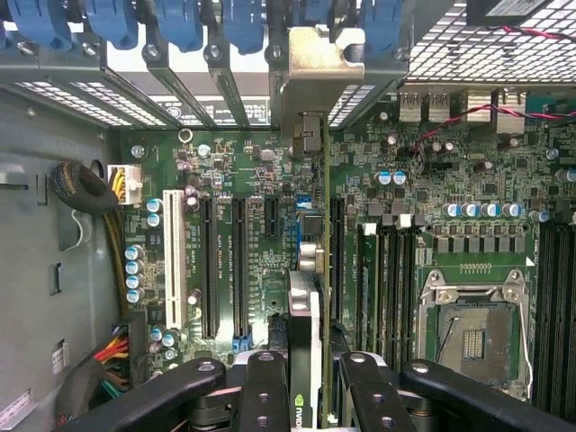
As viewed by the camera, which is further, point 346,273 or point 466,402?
point 346,273

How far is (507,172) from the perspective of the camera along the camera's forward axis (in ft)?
0.765

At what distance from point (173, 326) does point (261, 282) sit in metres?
0.060

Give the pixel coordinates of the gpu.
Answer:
(303,310)

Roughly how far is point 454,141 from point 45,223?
0.778 feet

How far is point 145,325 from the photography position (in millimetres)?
226

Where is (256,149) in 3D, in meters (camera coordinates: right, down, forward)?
(-0.019, -0.045, 0.225)

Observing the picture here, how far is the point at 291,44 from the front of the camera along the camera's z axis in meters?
0.112

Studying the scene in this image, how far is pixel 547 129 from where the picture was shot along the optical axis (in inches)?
9.15

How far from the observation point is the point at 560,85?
0.642 feet

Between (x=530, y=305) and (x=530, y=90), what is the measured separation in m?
0.141

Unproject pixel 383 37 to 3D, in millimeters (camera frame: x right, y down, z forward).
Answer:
(30, -56, 108)

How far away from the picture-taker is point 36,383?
0.508 ft

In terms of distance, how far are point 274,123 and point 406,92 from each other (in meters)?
0.080

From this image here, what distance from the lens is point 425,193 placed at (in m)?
0.231

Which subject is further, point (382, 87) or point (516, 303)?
point (516, 303)

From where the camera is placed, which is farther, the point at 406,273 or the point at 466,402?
the point at 406,273

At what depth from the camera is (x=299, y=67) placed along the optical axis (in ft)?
0.364
